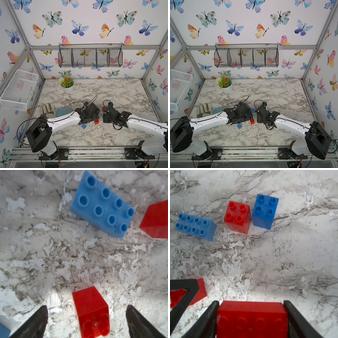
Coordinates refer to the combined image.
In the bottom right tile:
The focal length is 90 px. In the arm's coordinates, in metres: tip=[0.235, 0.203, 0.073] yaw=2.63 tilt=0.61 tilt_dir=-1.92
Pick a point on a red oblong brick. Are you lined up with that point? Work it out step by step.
Red oblong brick: pixel (252, 316)
Where the gripper would land, going straight down: (249, 307)
Offset right in the picture ≈ 0.005 m
Offset up in the picture ≈ 0.005 m, after correcting for the viewing angle (in raw pixels, the point is below the landing spot)
Picture right, in the arm's axes = (cos(yaw), sin(yaw)) = (cos(2.63), sin(2.63)) = (-0.872, 0.490)
Picture up, in the arm's axes = (-sin(yaw), cos(yaw)) = (-0.490, -0.872)
Move = offset right × picture right + offset up × picture up = 0.005 × (-0.872, 0.490) + 0.005 × (-0.490, -0.872) = (-0.007, -0.002) m
New position = tip + move = (0.235, 0.203) + (-0.007, -0.002) = (0.228, 0.201) m
Length of the move = √((-0.007)² + (-0.002)²) = 0.007 m
Lined up (within 0.02 m)? 0.007 < 0.02, so yes
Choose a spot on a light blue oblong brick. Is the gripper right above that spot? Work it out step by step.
Light blue oblong brick: pixel (195, 227)
Where the gripper would land, going straight down: (249, 307)
Offset right in the picture ≈ -0.100 m
Offset up in the picture ≈ 0.102 m
Picture right, in the arm's axes = (cos(yaw), sin(yaw)) = (cos(2.63), sin(2.63)) = (-0.872, 0.490)
Picture up, in the arm's axes = (-sin(yaw), cos(yaw)) = (-0.490, -0.872)
Move = offset right × picture right + offset up × picture up = -0.100 × (-0.872, 0.490) + 0.102 × (-0.490, -0.872) = (0.037, -0.138) m
New position = tip + move = (0.235, 0.203) + (0.037, -0.138) = (0.272, 0.065) m
Length of the move = √(0.037² + (-0.138)²) = 0.143 m
Lined up (within 0.02 m)? 0.143 ≥ 0.02, so no
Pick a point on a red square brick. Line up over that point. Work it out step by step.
Red square brick: pixel (237, 216)
Where the gripper would land, going straight down: (249, 307)
Offset right in the picture ≈ -0.020 m
Offset up in the picture ≈ 0.105 m
Picture right, in the arm's axes = (cos(yaw), sin(yaw)) = (cos(2.63), sin(2.63)) = (-0.872, 0.490)
Picture up, in the arm's axes = (-sin(yaw), cos(yaw)) = (-0.490, -0.872)
Move = offset right × picture right + offset up × picture up = -0.020 × (-0.872, 0.490) + 0.105 × (-0.490, -0.872) = (-0.034, -0.101) m
New position = tip + move = (0.235, 0.203) + (-0.034, -0.101) = (0.201, 0.102) m
Length of the move = √((-0.034)² + (-0.101)²) = 0.107 m
Lined up to begin with (within 0.02 m)? 0.107 ≥ 0.02, so no
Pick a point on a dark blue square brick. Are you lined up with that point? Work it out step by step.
Dark blue square brick: pixel (265, 211)
Where the gripper would land, going straight down: (249, 307)
Offset right in the picture ≈ 0.020 m
Offset up in the picture ≈ 0.112 m
Picture right, in the arm's axes = (cos(yaw), sin(yaw)) = (cos(2.63), sin(2.63)) = (-0.872, 0.490)
Picture up, in the arm's axes = (-sin(yaw), cos(yaw)) = (-0.490, -0.872)
Move = offset right × picture right + offset up × picture up = 0.020 × (-0.872, 0.490) + 0.112 × (-0.490, -0.872) = (-0.072, -0.088) m
New position = tip + move = (0.235, 0.203) + (-0.072, -0.088) = (0.163, 0.115) m
Length of the move = √((-0.072)² + (-0.088)²) = 0.114 m
Lined up (within 0.02 m)? 0.114 ≥ 0.02, so no
